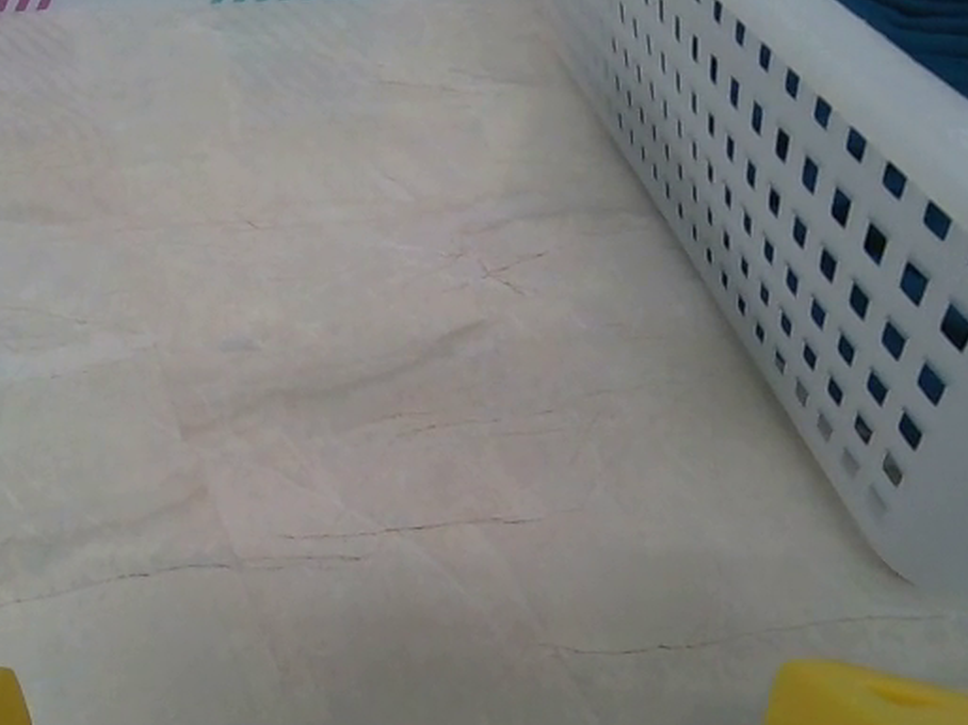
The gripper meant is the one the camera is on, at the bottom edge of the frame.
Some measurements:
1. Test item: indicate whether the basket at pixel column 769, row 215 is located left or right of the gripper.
Confirmed: right.
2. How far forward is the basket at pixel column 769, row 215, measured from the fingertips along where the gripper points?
9.5 cm along the approach axis.
